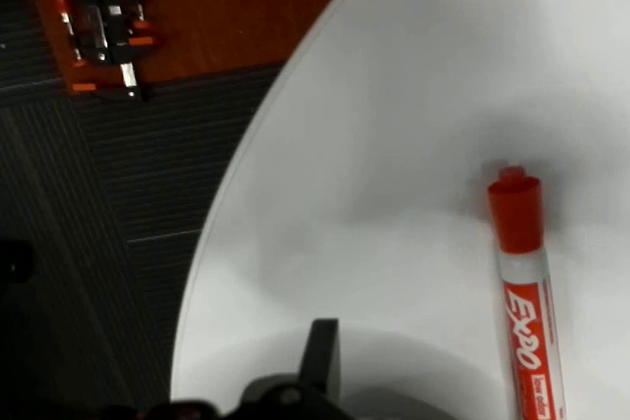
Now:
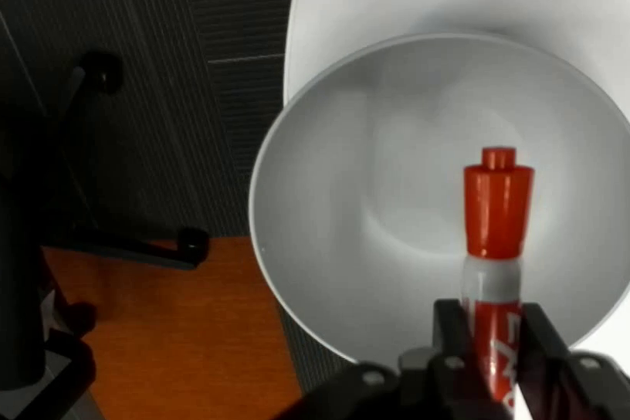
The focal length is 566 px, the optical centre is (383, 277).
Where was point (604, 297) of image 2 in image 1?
out of view
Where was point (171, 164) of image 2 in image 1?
[91, 343]
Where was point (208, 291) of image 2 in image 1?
out of view
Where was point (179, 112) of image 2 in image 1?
[97, 292]
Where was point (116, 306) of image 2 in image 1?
out of view
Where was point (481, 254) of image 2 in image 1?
moved
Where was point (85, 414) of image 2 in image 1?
out of view
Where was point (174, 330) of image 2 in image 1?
out of view
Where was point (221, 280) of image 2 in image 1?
out of view
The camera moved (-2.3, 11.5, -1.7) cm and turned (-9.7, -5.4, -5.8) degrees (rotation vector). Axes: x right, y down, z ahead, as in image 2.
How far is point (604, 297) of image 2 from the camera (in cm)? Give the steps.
Match in image 1: out of view, so can't triangulate
Estimated depth ≈ 26.0 cm
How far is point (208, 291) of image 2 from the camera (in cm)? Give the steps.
Match in image 1: out of view, so can't triangulate
Estimated depth ≈ 128.4 cm
